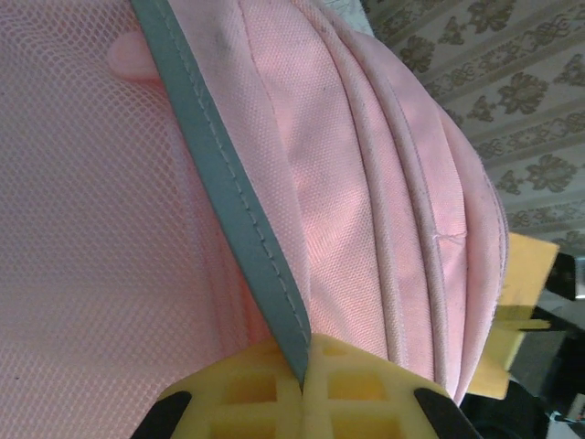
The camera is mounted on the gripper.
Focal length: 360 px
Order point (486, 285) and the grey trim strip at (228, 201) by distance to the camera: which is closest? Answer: The grey trim strip at (228, 201)
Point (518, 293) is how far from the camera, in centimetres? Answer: 30.5 centimetres
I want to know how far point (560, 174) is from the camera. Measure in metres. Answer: 0.579 metres
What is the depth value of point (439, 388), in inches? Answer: 2.5 inches
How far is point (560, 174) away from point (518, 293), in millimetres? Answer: 391 millimetres
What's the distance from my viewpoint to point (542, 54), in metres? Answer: 0.532 metres
